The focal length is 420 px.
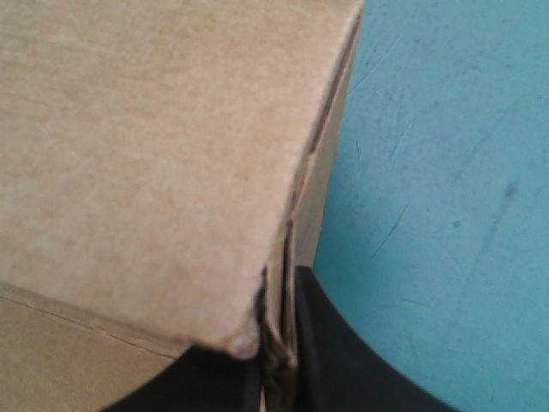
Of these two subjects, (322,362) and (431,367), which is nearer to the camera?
(322,362)

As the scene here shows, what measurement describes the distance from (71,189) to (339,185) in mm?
202

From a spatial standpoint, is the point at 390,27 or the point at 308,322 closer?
the point at 308,322

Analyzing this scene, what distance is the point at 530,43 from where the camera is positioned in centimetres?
26.2

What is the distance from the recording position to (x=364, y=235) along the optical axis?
0.887 ft

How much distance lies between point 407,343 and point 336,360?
0.212 meters

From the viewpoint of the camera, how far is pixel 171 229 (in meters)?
0.087

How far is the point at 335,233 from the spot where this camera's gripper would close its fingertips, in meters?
0.155

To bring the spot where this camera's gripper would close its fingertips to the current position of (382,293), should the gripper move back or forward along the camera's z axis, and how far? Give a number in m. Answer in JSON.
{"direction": "forward", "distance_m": 0.145}

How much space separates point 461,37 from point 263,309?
0.247 metres

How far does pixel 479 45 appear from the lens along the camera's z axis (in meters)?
0.266

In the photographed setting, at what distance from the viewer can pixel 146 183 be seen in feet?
0.300

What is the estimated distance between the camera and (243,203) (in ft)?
0.295

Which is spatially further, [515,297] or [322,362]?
[515,297]

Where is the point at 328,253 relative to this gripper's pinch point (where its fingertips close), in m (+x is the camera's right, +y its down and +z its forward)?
(0.034, 0.011, 0.150)

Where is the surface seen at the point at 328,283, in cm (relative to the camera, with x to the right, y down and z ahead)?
(3.6, 6.3, 27.2)

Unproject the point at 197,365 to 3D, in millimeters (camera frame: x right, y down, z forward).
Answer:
(-13, 30, 72)

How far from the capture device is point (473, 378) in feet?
0.844

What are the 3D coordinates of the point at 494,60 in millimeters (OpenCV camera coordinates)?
(137, -78, 265)

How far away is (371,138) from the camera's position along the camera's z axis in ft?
0.894

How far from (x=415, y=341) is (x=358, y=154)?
121 millimetres

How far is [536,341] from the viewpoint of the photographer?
0.831 ft

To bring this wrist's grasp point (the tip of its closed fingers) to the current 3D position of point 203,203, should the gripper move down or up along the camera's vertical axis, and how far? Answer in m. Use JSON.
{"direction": "up", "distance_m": 0.028}

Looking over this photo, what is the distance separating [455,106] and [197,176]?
0.222 meters
